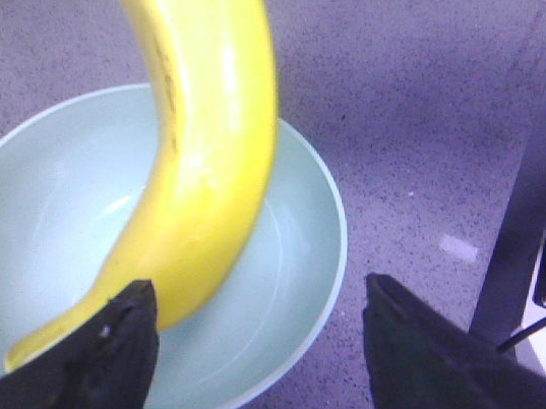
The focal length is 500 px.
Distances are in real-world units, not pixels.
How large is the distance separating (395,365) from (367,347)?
0.048ft

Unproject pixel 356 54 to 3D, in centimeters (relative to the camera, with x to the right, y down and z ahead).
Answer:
(8.1, -14.6, 48.8)

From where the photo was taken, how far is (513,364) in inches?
3.01

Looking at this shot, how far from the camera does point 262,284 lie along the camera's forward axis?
0.32m

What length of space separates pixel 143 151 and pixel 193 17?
0.632ft

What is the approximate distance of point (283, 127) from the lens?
286 mm

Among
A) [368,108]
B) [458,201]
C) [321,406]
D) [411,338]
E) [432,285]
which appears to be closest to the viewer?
[411,338]

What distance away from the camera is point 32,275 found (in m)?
0.28

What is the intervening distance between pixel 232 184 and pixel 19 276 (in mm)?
180

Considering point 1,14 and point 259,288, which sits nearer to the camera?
point 259,288

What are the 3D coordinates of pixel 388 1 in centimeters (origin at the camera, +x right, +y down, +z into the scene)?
(12.5, -21.9, 54.4)

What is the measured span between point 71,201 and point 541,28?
19.82 inches

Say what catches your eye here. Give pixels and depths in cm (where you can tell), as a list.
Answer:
- banana [209,153]: 15.2 cm
- green bowl [26,234]: 28.4 cm
- dark post [534,203]

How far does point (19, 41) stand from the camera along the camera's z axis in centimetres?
44.8

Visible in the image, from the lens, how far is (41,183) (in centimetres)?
29.0

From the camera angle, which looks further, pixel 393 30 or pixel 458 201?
pixel 393 30

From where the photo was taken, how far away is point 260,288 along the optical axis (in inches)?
12.37

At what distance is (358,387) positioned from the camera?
1.001 ft
